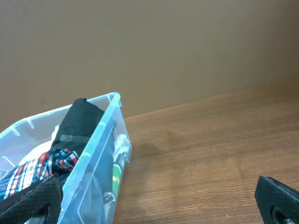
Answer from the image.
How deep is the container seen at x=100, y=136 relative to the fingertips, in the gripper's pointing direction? Approximately 184 mm
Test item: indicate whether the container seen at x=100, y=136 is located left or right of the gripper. Left
